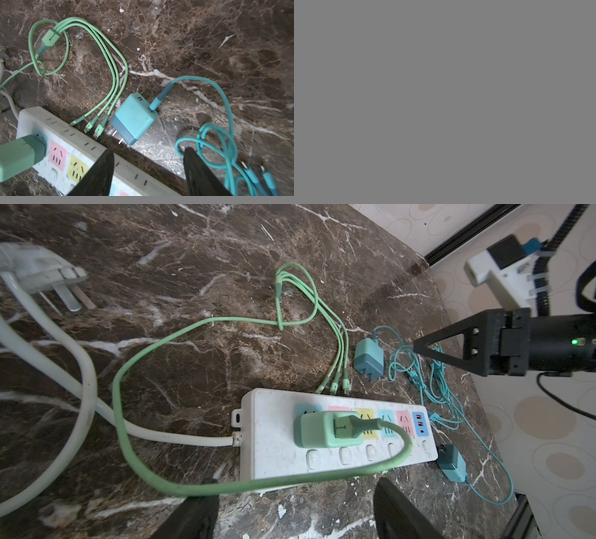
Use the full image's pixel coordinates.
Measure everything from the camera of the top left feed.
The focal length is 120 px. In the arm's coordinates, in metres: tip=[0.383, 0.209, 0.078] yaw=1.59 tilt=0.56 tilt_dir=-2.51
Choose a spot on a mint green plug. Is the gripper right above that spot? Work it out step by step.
Mint green plug: at (15, 156)
Where the gripper would land: (167, 126)
Gap right in the image ≈ -0.186 m
Gap up in the image ≈ -0.039 m
Image right, in the arm's axes = (cos(yaw), sin(yaw)) = (cos(1.59), sin(1.59)) = (-0.019, 1.000)
Image up, in the arm's axes = (-sin(yaw), cos(yaw)) = (-1.000, -0.019)
Move = gap right × image right + gap up × image up = -0.186 × (-0.019, 1.000) + (-0.039) × (-1.000, -0.019) = (0.043, -0.185) m
Target = tip + move = (0.383, 0.209) + (0.043, -0.185) = (0.426, 0.024) m
Distance to move = √(0.043² + (-0.185)²) = 0.190 m
Lined up (within 0.02 m)? 0.190 ≥ 0.02, so no
